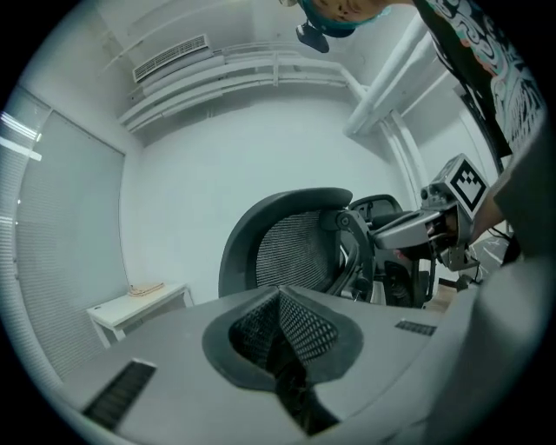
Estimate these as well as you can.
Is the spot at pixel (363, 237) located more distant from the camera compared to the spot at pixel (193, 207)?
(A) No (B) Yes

A

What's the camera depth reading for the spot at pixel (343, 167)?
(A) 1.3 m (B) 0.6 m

A

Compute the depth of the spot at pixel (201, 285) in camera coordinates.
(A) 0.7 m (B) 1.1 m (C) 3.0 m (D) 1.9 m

B

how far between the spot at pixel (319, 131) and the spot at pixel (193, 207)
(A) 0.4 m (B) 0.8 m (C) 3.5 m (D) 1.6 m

D

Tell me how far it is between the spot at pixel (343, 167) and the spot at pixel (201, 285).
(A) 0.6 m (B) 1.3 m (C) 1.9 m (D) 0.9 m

C

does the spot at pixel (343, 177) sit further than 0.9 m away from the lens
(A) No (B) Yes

B

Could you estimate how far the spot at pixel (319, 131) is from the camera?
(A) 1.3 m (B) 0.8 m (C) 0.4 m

A

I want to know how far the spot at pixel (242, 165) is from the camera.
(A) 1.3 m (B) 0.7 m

A

